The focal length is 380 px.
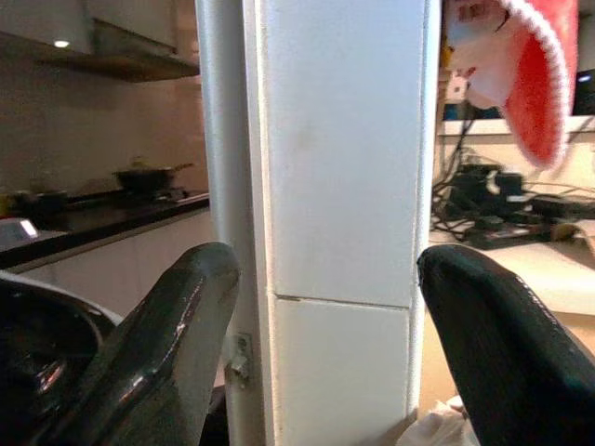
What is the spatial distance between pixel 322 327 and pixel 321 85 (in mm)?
229

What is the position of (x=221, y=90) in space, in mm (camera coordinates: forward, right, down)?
(326, -68, -115)

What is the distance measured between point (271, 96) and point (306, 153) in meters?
0.057

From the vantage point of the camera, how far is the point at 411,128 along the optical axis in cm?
30.6

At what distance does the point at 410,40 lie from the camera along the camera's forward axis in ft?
0.943

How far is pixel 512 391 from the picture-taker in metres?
0.063

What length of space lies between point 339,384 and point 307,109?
273 mm

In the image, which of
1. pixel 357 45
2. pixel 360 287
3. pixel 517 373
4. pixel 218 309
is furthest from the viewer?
pixel 360 287

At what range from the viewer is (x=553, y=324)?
0.207 ft

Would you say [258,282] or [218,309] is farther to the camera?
[258,282]

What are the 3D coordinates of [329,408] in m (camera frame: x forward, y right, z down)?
(0.401, 0.031, 0.196)

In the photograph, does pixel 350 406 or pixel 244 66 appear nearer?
pixel 244 66

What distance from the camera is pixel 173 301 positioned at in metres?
0.069

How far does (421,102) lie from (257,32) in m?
0.145

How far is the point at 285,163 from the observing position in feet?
1.106

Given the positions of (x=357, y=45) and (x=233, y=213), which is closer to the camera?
(x=357, y=45)

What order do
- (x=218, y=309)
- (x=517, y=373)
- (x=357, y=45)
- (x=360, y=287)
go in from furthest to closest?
(x=360, y=287) → (x=357, y=45) → (x=218, y=309) → (x=517, y=373)

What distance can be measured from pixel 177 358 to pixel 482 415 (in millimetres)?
58

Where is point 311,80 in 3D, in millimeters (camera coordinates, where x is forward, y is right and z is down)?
(311, 9, -118)

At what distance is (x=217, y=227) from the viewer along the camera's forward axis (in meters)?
0.364

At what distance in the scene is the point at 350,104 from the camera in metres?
0.310

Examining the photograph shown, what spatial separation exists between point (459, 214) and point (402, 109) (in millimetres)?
599

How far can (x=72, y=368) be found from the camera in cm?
29.1
